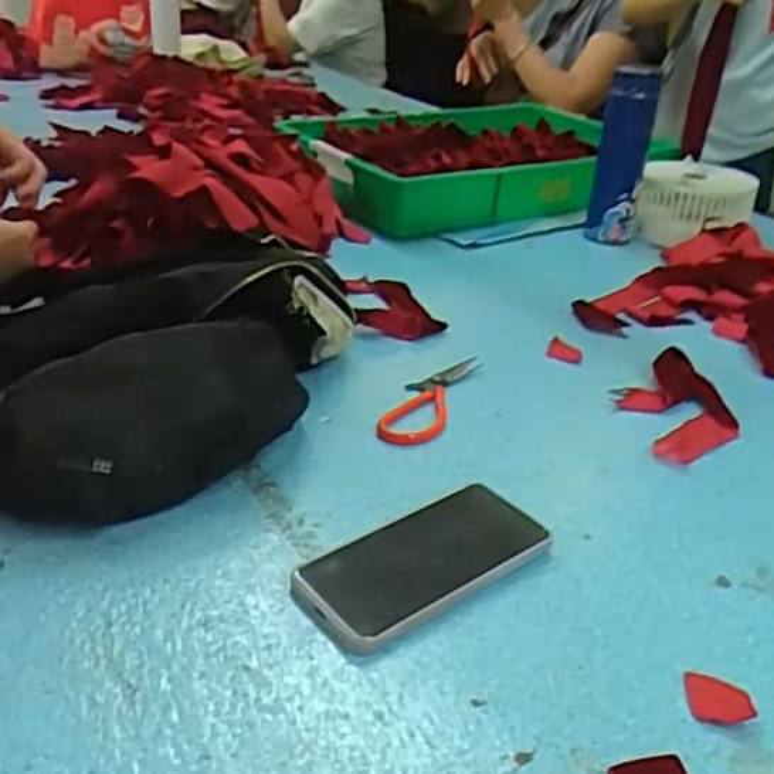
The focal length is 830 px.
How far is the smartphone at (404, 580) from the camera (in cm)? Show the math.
Opposite edges: (313, 621), (528, 514)
True size parallel to the image plane ≈ 15.6 cm
Size in pixels = √((528 − 313)² + (621 − 514)²) = 240 px
Depth = focal length × true size ÷ size in pixels = 830 × 15.6 ÷ 240 = 54.0 cm
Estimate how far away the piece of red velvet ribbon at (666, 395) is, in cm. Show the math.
Opposite edges: (659, 353), (728, 442)
True size parallel to the image plane ≈ 10.0 cm
Size in pixels = √((728 − 659)² + (442 − 353)²) = 113 px
Depth = focal length × true size ÷ size in pixels = 830 × 10.0 ÷ 113 = 73.5 cm
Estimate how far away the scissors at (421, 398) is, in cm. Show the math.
Opposite edges: (472, 357), (399, 446)
True size parallel to the image plane ≈ 10.2 cm
Size in pixels = √((472 − 399)² + (446 − 357)²) = 115 px
Depth = focal length × true size ÷ size in pixels = 830 × 10.2 ÷ 115 = 73.6 cm
